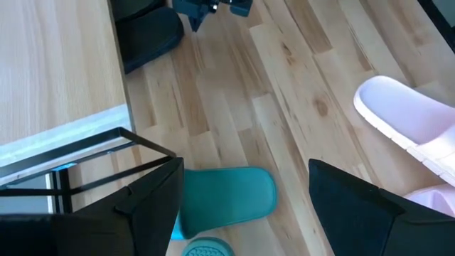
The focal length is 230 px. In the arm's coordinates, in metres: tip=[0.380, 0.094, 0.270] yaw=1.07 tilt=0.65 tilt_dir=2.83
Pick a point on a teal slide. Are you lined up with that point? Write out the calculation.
Teal slide: at (229, 194)
Going straight down, the gripper lands at: (260, 189)
Gap right in the image ~ -0.047 m
Gap up in the image ~ -0.008 m
Image right, in the arm's axes = (cos(yaw), sin(yaw)) = (cos(1.07), sin(1.07)) = (0.480, 0.877)
Image up, in the arm's axes = (-sin(yaw), cos(yaw)) = (-0.877, 0.480)
Move = gap right * image right + gap up * image up = -0.047 * (0.480, 0.877) + (-0.008) * (-0.877, 0.480) = (-0.016, -0.045) m
Goal = tip + move = (0.380, 0.094) + (-0.016, -0.045) = (0.364, 0.049) m
Distance to move = sqrt((-0.016)**2 + (-0.045)**2) = 0.048 m
Lined up (within 0.02 m)? 0.048 >= 0.02, so no
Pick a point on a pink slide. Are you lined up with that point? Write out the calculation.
Pink slide: at (413, 118)
Going straight down, the gripper lands at: (260, 189)
Gap right in the image ~ 0.249 m
Gap up in the image ~ 0.110 m
Image right, in the arm's axes = (cos(yaw), sin(yaw)) = (cos(1.07), sin(1.07)) = (0.480, 0.877)
Image up, in the arm's axes = (-sin(yaw), cos(yaw)) = (-0.877, 0.480)
Move = gap right * image right + gap up * image up = 0.249 * (0.480, 0.877) + 0.110 * (-0.877, 0.480) = (0.023, 0.271) m
Goal = tip + move = (0.380, 0.094) + (0.023, 0.271) = (0.403, 0.365) m
Distance to move = sqrt(0.023**2 + 0.271**2) = 0.272 m
Lined up (within 0.02 m)? 0.272 >= 0.02, so no
